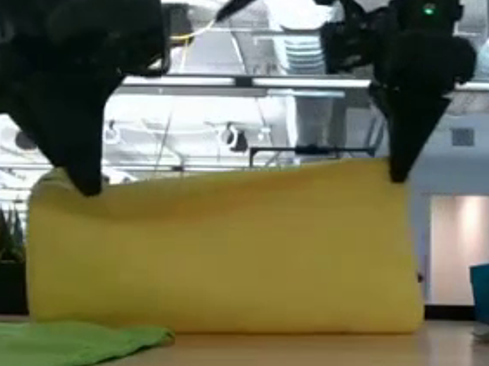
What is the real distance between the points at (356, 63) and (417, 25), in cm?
6.1
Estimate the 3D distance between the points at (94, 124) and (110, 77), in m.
0.03
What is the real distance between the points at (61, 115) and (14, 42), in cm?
4.9
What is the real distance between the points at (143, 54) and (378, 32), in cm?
18.4
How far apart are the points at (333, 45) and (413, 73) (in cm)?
6.8
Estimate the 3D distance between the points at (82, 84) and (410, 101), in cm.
25.0
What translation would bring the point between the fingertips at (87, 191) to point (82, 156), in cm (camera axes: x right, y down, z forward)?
0.1, -2.1, -1.1
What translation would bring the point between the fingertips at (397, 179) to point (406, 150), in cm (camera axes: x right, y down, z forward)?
0.5, -2.4, -1.3
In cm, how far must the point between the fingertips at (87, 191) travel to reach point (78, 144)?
3.1
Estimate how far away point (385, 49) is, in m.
0.45
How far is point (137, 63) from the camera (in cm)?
41.5
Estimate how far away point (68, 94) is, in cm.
34.8
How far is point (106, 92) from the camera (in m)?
0.35
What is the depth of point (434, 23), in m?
0.45
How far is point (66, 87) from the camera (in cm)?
34.3
